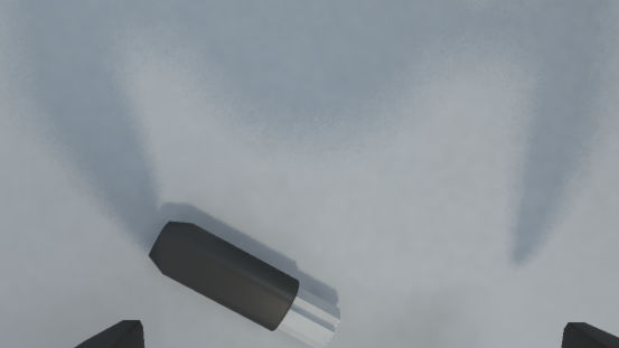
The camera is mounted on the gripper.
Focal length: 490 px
The camera sees the point at (x=390, y=50) at a depth of 132 mm.
Going straight from the point at (x=327, y=95) to the plug near (x=243, y=283) covers 57 mm.
The camera is separated from the plug near (x=243, y=283) by 136 mm.
The distance from the camera to the point at (x=80, y=3) is 133 mm.
In camera coordinates, the point at (x=395, y=198) has a depth of 141 mm.
Relative to the camera, the point at (x=25, y=278) sits at a depth of 151 mm.
